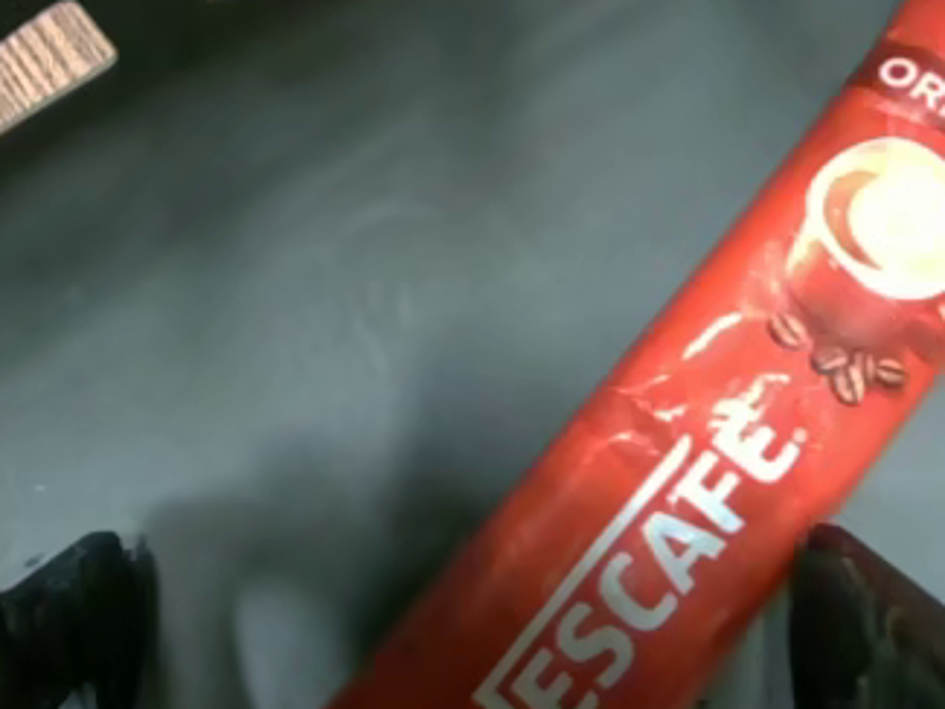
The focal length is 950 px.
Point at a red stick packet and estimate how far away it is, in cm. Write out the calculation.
Position in the image: (548, 658)
Edge pixels: (667, 311), (861, 469)
Size in pixels = sqrt((861 - 667)^2 + (469 - 311)^2) = 250 px
Real size ≈ 2.5 cm
Distance = focal length * real size / size in pixels = 950 * 2.5 / 250 = 9.5 cm
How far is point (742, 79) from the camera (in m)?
0.110
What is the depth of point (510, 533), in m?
0.094
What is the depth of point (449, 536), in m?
0.102
